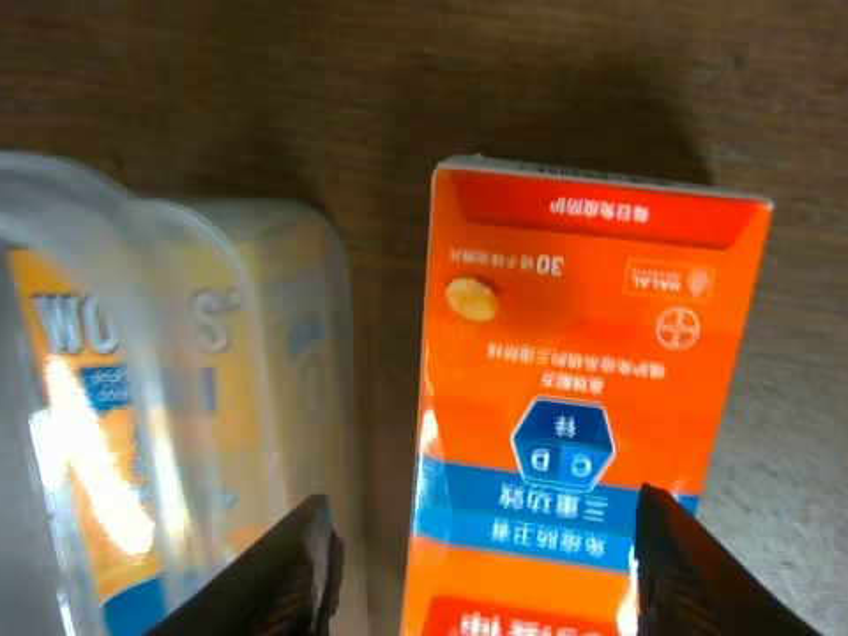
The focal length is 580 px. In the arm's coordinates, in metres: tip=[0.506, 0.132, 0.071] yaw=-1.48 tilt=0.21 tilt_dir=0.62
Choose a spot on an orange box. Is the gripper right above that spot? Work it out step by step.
Orange box: at (594, 264)
Where the gripper would land: (478, 431)
Offset right in the picture ≈ 0.024 m
Offset up in the picture ≈ 0.039 m
Picture right, in the arm's axes = (cos(yaw), sin(yaw)) = (cos(-1.48), sin(-1.48)) = (0.091, -0.996)
Picture up, in the arm's axes = (-sin(yaw), cos(yaw)) = (0.996, 0.091)
Move = offset right × picture right + offset up × picture up = 0.024 × (0.091, -0.996) + 0.039 × (0.996, 0.091) = (0.041, -0.020) m
Target = tip + move = (0.506, 0.132) + (0.041, -0.020) = (0.547, 0.112) m
Distance to move = √(0.041² + (-0.020)²) = 0.046 m
Lined up (within 0.02 m)? 0.046 ≥ 0.02, so no
